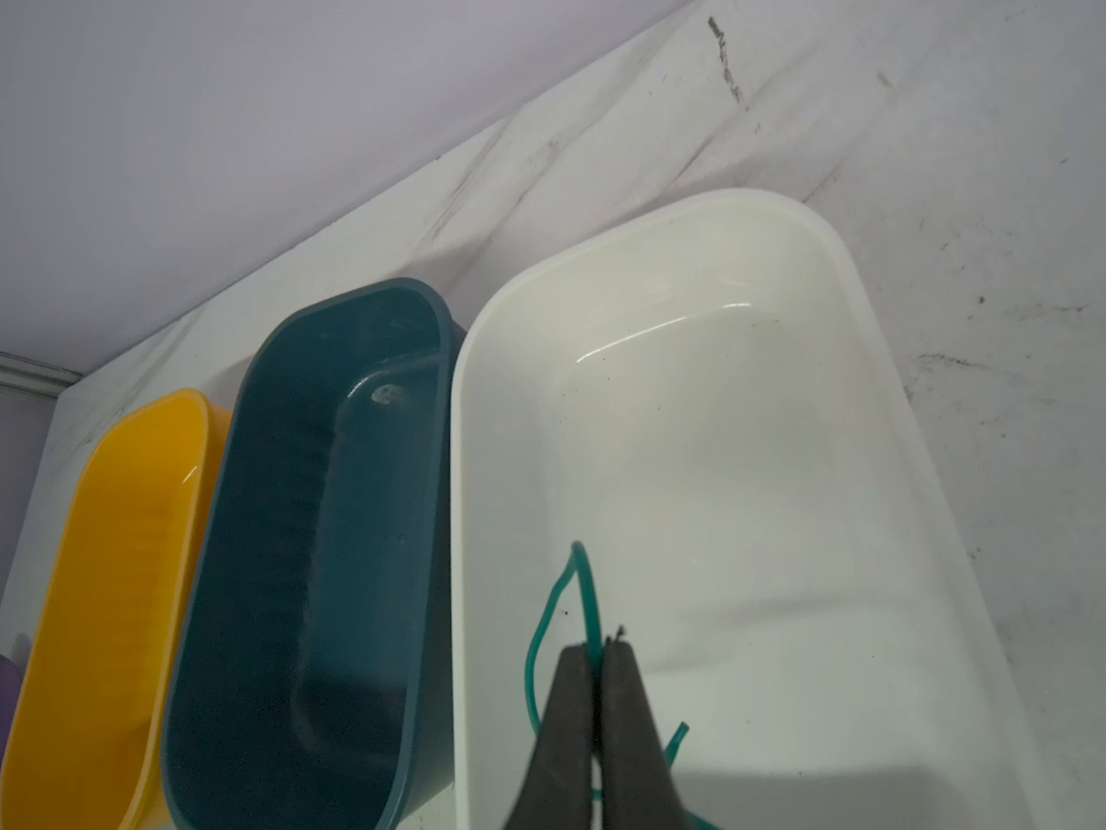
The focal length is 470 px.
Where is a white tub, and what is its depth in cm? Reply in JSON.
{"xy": [685, 419], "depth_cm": 22.2}
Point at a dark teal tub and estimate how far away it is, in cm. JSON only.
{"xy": [307, 736], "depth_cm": 26.2}
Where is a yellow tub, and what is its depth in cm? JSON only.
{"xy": [81, 779], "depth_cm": 29.8}
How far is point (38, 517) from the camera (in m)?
0.514
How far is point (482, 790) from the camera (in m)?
0.160
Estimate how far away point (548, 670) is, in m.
0.205
